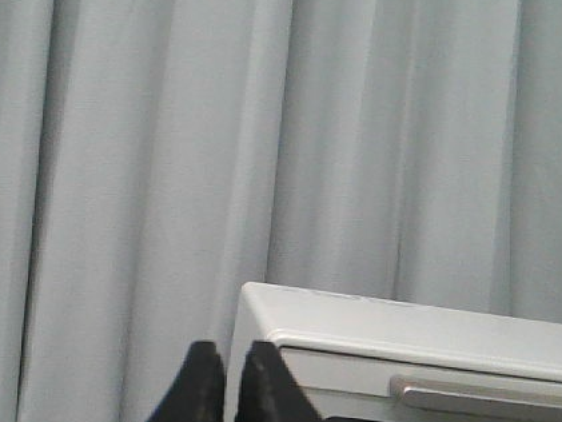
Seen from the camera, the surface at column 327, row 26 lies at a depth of 72.3 cm.
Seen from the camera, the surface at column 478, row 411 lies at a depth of 42.3 cm.
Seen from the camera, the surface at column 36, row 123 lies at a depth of 66.2 cm.
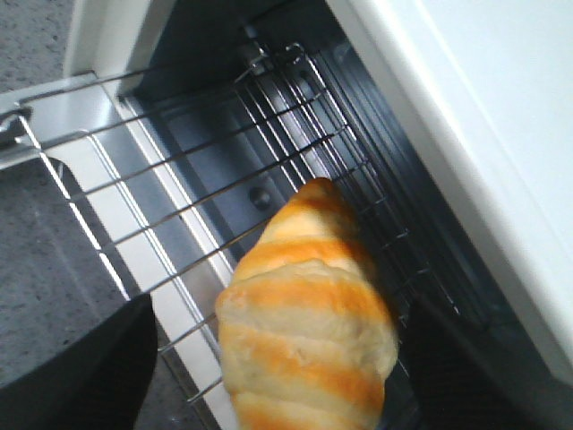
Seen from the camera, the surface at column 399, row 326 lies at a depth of 18.3 cm.
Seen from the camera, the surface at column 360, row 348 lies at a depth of 16.3 cm.
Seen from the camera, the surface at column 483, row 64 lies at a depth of 11.5 cm.
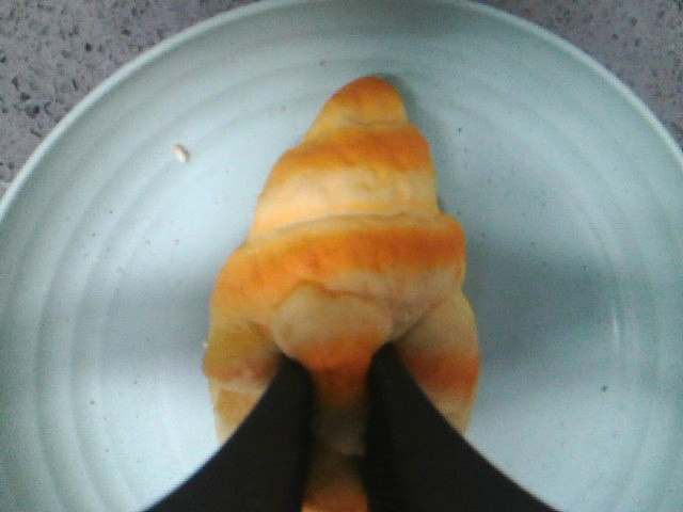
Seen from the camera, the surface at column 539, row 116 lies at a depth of 15.2 cm.
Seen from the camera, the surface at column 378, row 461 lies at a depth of 9.6 cm.
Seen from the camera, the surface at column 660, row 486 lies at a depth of 15.6 cm.
